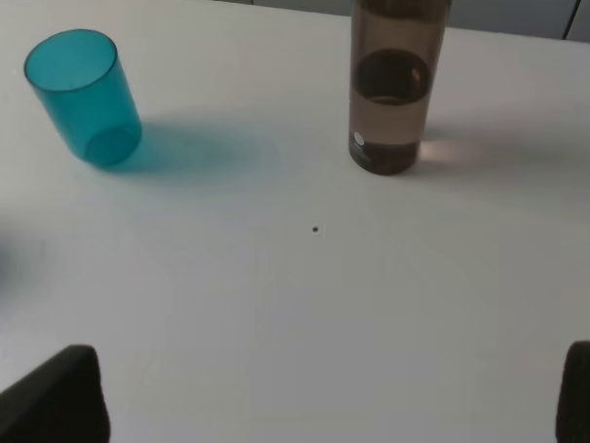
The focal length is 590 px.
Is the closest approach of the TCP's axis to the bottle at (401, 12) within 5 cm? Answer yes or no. no
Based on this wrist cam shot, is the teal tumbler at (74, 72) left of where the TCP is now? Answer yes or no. yes
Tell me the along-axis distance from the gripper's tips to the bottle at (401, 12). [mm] 279 mm
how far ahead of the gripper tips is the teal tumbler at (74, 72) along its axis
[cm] 39.9 cm
